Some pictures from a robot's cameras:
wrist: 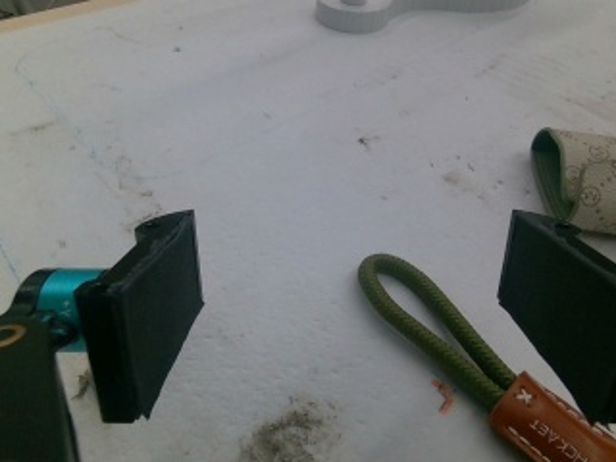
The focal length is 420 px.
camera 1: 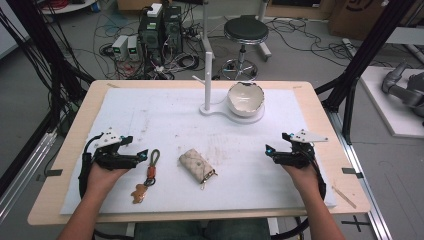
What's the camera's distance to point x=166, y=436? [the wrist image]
5.0 in
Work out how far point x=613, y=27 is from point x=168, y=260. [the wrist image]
16.8 in
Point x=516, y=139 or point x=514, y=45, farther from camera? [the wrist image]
Point x=514, y=45
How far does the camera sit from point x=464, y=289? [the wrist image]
6.6 in
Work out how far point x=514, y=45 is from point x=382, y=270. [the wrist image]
9.9 in
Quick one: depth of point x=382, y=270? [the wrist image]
6.7 in
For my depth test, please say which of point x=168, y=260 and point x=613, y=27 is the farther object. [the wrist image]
Point x=613, y=27
